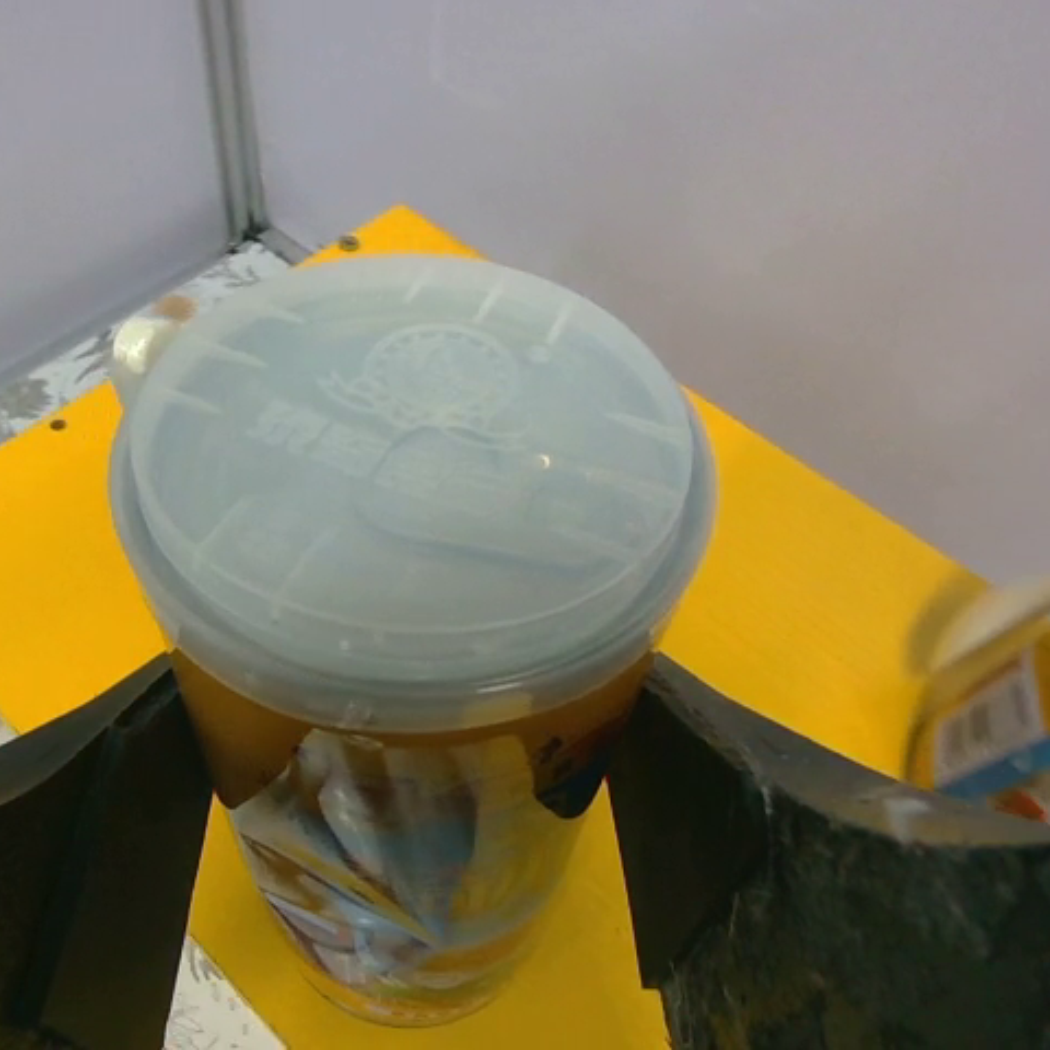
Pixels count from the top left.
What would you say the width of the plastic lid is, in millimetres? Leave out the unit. 56
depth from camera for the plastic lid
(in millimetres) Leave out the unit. 86
